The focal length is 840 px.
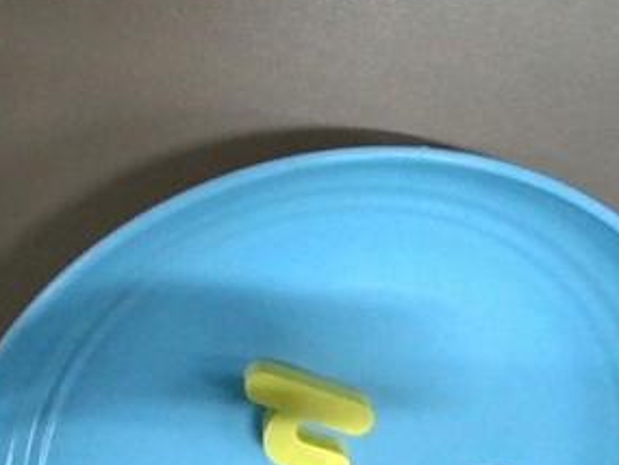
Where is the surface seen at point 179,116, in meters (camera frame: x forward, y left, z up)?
(0.189, 0.030, 0.026)

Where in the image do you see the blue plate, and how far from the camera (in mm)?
(552, 311), 213 mm

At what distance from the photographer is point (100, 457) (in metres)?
0.208

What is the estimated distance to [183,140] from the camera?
0.627ft

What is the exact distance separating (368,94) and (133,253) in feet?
0.211

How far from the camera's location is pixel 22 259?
0.195m

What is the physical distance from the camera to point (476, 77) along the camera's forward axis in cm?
19.6

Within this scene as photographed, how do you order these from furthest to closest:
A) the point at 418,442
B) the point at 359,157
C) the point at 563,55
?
the point at 418,442, the point at 563,55, the point at 359,157

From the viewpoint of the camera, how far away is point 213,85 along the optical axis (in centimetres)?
18.8

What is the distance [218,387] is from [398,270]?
0.053m

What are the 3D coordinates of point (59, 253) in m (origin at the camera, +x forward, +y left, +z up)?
(0.196, 0.058, -0.005)

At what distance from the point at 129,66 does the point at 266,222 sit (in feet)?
0.154

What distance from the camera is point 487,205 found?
19.5cm

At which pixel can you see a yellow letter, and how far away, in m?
(305, 418), 0.205 m

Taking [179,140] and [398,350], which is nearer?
[179,140]

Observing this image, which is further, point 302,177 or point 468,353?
point 468,353

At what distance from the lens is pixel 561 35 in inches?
7.71

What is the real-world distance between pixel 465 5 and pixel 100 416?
0.130 m

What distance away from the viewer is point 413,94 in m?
0.195
